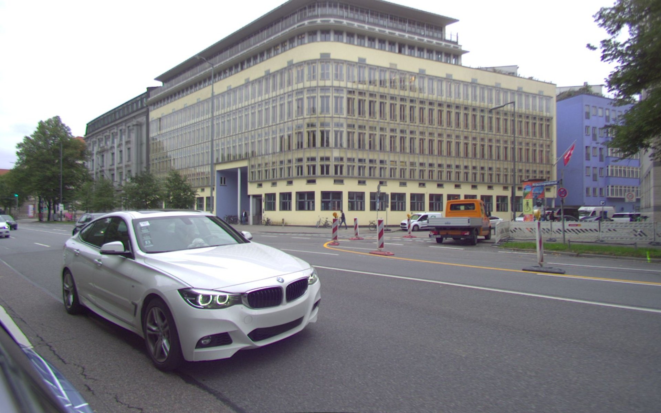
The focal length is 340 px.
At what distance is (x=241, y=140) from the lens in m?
41.4

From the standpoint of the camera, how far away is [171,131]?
53612 mm

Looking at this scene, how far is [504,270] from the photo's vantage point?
28.3 ft

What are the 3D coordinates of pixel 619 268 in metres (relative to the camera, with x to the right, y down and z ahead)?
(7.87, 1.66, 9.21)

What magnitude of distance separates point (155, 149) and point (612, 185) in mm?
70793

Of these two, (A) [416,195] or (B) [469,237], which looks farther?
(A) [416,195]

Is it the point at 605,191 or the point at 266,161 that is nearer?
the point at 266,161

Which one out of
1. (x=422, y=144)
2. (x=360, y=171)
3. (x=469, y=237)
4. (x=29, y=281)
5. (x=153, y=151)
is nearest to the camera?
(x=29, y=281)

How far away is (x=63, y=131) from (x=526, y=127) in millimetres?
79684

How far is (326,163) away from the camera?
34506 mm

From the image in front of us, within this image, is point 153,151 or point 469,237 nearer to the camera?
point 469,237

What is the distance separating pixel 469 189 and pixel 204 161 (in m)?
34.5

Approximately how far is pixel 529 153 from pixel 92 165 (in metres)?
88.0

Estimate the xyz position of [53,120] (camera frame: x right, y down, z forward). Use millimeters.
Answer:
(-52751, -16081, 66750)

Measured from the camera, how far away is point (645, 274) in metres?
8.30

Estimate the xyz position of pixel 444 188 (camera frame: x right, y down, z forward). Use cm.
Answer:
(1361, -186, 3928)

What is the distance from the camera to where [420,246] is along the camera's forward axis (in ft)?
54.0

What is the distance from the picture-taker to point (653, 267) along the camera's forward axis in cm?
961

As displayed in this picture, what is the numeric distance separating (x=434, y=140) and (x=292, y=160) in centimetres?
1635

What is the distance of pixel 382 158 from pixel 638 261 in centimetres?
2630

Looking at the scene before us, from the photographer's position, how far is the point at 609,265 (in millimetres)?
10128

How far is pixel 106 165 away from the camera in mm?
71536

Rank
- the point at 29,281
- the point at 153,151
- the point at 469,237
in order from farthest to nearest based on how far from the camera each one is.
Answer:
the point at 153,151
the point at 469,237
the point at 29,281
